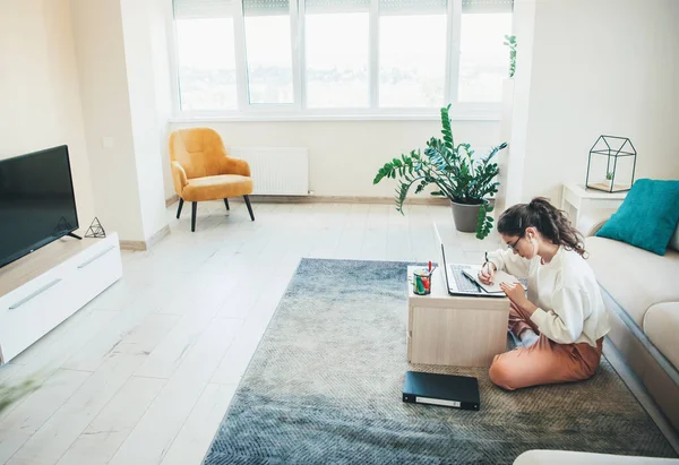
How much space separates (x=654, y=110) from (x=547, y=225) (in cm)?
197

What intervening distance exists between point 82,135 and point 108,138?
0.59ft

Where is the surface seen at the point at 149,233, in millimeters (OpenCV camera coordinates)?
(-1513, 9, 4562)

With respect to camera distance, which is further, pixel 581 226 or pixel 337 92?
pixel 337 92

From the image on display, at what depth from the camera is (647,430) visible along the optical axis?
2252 millimetres

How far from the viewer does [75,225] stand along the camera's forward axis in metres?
3.69

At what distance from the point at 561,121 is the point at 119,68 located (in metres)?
3.16

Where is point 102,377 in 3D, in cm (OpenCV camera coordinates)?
(-112, 69, 271)

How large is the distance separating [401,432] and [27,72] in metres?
3.14

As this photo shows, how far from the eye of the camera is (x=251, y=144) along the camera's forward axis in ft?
19.3

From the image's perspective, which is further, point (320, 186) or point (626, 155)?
point (320, 186)

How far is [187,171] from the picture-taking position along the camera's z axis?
5.34 meters

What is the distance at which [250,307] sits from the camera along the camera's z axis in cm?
345

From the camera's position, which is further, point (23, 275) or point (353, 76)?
point (353, 76)

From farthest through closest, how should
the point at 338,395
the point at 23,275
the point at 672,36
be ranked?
the point at 672,36 > the point at 23,275 > the point at 338,395

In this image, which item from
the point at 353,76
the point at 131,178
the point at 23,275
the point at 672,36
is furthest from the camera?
the point at 353,76

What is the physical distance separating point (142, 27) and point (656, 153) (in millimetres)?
3856

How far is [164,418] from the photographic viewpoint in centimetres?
239

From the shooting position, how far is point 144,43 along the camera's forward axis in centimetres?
446

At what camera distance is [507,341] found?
2.93m

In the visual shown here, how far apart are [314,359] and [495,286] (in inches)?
37.2

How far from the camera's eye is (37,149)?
368 cm

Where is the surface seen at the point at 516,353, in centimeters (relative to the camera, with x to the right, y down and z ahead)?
(78, 54, 253)
